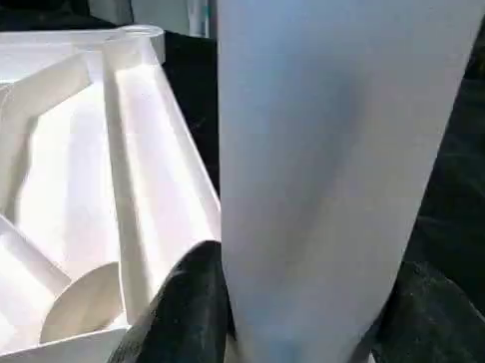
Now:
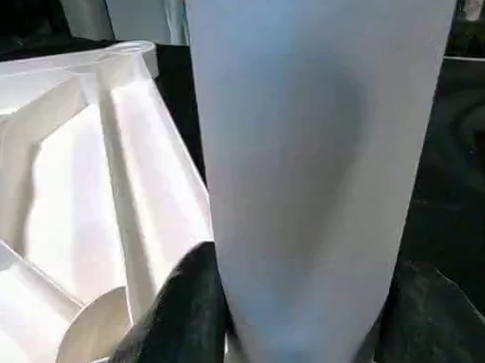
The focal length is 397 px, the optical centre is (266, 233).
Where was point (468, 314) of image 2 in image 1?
on the gripper
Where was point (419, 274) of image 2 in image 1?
on the gripper
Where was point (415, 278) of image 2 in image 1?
on the gripper
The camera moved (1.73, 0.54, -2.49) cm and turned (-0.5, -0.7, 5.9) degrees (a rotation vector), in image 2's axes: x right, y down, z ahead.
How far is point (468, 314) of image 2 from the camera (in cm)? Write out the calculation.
In image 1: it moves with the camera, so can't triangulate
Estimated depth ≈ 6.3 cm
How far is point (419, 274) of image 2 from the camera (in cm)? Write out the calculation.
In image 1: it moves with the camera, so can't triangulate
Estimated depth ≈ 7.4 cm
